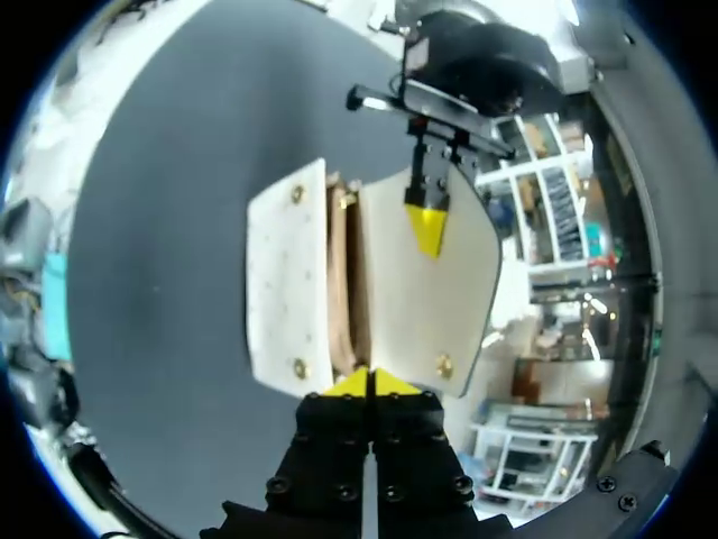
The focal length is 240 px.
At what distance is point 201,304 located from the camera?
212mm

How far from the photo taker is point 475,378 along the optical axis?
2793mm

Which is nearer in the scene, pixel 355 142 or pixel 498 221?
pixel 355 142

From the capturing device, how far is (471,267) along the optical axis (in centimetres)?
14.1

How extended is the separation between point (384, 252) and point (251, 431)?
0.270 meters

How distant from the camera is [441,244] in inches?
6.39

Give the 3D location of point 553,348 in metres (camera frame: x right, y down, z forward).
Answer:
(3.624, 1.371, 3.512)

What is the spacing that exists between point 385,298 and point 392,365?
65mm

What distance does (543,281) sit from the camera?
278.6 cm

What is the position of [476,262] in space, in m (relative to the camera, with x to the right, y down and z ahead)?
(0.066, -0.010, 0.137)

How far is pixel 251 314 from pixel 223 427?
148mm

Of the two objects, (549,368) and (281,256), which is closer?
(281,256)

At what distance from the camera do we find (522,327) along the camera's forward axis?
13.239 ft

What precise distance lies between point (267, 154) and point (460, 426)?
330.6 cm

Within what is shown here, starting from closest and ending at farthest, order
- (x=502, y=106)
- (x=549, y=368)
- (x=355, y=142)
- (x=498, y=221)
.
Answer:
(x=502, y=106) < (x=355, y=142) < (x=498, y=221) < (x=549, y=368)

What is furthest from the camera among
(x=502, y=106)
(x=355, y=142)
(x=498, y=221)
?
(x=498, y=221)

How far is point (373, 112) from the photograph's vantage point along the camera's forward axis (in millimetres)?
452

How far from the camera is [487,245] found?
5.08 inches

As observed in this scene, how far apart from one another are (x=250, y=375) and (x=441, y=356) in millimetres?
217

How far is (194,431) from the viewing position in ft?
0.576

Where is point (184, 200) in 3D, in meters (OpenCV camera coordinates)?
(-0.210, -0.089, 0.199)

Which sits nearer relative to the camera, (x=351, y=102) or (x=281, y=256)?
(x=351, y=102)

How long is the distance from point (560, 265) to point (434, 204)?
2.641 metres
